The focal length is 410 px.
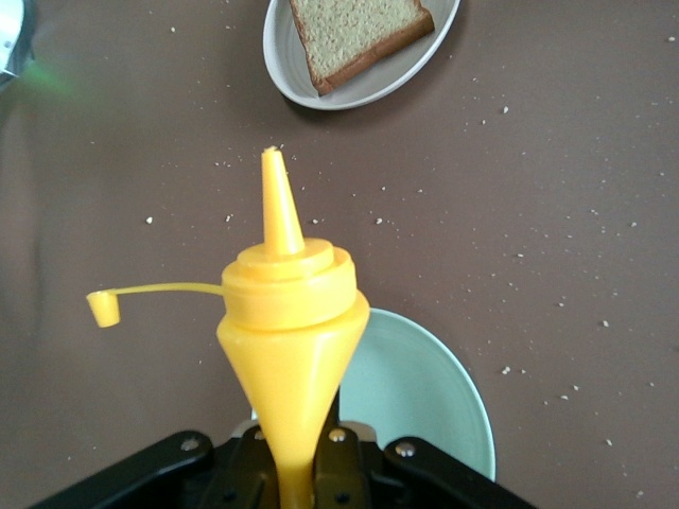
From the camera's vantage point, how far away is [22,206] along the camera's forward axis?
2.078 ft

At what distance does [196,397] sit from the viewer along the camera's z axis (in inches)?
16.52

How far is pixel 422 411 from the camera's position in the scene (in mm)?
307

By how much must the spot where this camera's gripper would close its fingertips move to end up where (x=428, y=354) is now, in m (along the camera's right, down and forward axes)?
(0.073, 0.012, 0.136)

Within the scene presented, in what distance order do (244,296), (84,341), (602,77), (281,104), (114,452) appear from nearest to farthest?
1. (244,296)
2. (602,77)
3. (281,104)
4. (114,452)
5. (84,341)

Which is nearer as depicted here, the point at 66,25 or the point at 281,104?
the point at 281,104

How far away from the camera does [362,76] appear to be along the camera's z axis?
371 mm

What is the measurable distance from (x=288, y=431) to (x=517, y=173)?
0.267 meters

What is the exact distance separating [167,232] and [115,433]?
0.239 m

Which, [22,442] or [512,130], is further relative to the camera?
[22,442]

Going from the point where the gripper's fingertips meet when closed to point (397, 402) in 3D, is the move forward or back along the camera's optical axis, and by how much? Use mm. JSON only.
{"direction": "forward", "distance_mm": 154}

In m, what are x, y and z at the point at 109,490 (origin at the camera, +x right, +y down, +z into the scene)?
(-0.053, 0.054, 0.093)

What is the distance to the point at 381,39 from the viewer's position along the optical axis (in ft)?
1.147

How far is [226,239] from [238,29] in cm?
24.6

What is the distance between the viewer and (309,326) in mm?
109

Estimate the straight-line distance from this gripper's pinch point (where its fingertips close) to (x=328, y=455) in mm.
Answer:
58

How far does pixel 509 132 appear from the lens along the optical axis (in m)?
0.312

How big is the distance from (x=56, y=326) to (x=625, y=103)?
0.670 meters

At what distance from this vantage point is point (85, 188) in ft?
1.849

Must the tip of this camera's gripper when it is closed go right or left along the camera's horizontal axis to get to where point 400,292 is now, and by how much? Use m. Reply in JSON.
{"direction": "right", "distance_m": 0.058}

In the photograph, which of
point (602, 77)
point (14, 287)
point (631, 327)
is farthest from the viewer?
point (14, 287)

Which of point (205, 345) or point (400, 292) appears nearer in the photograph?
point (400, 292)

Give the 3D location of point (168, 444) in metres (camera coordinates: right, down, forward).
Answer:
(-0.047, 0.051, 0.110)

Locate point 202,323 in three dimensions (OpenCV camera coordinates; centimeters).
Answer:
(-14.7, 7.1, 42.9)

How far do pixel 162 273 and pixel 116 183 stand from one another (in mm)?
158

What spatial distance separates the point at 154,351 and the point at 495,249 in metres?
0.376

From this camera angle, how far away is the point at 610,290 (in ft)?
0.880
